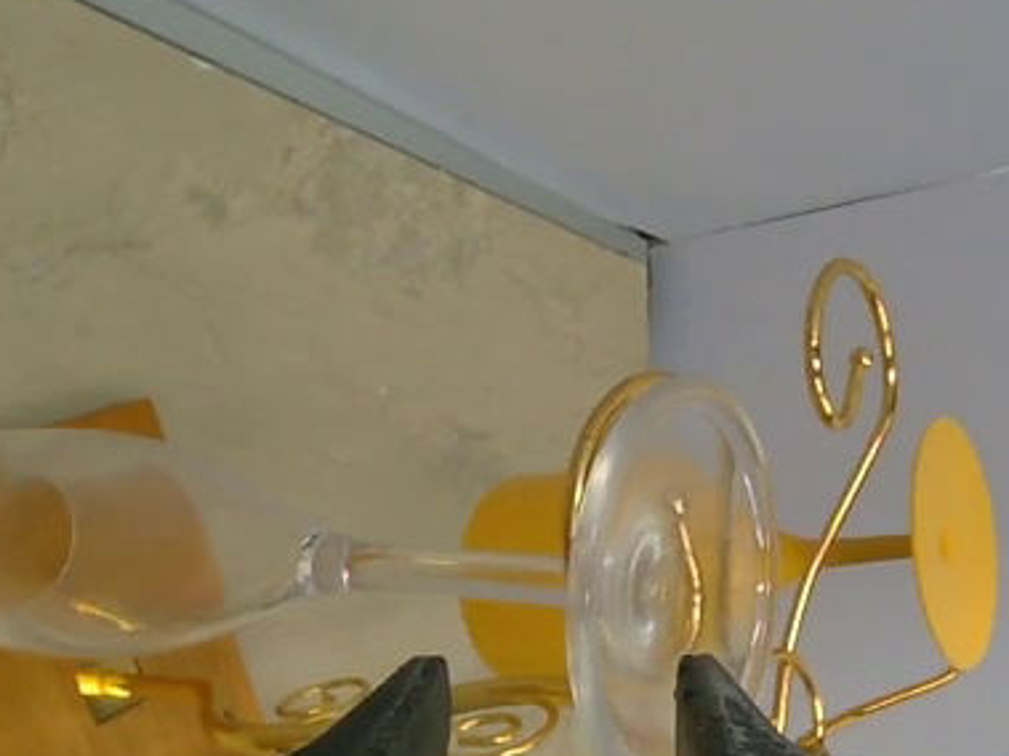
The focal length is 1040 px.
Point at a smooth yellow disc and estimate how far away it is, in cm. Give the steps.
Location: (954, 533)
Edge pixels: (954, 421), (954, 666)
Apparent size = 666 − 421 = 245 px
Physical size ≈ 7.6 cm
Depth = focal length × physical size ÷ apparent size = 1040 × 7.6 ÷ 245 = 32.3 cm
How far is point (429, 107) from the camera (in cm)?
62.5
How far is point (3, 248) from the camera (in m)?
0.41
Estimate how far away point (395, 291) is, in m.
0.60
